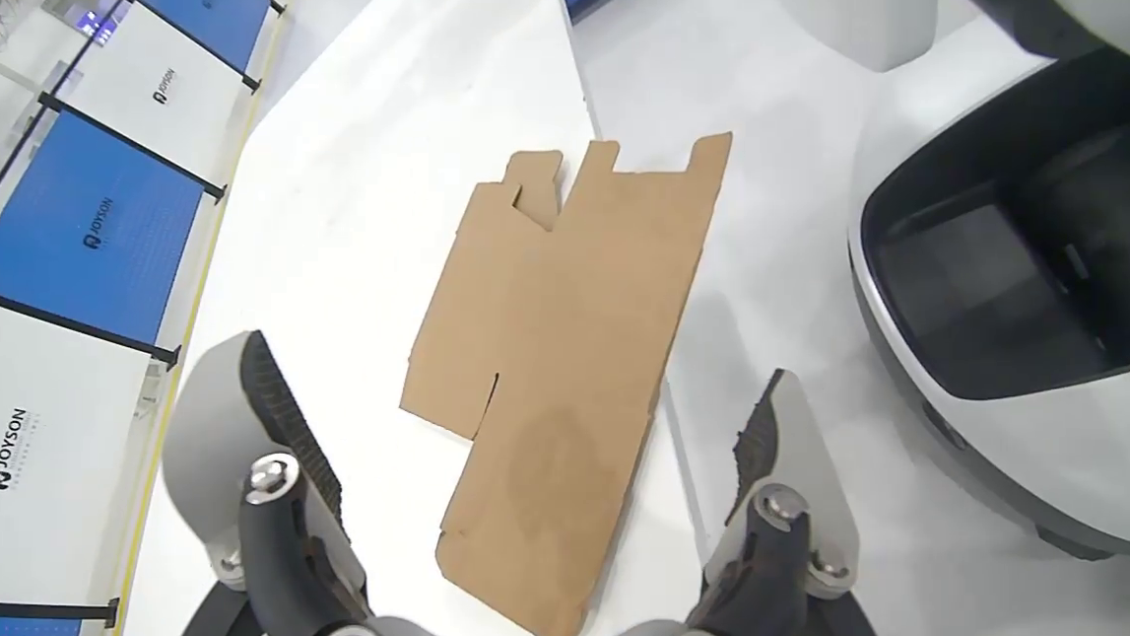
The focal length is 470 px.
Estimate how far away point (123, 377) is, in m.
2.472
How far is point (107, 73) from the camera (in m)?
3.086
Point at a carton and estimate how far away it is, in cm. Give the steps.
Location: (557, 355)
Opposite edges: (471, 596), (603, 141)
Size in the image = sqrt((603 - 471)^2 + (596 - 141)^2) = 474 px
Physical size: about 23.9 cm
Depth = focal length * physical size / size in the image = 470 * 23.9 / 474 = 23.7 cm
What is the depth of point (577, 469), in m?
0.206
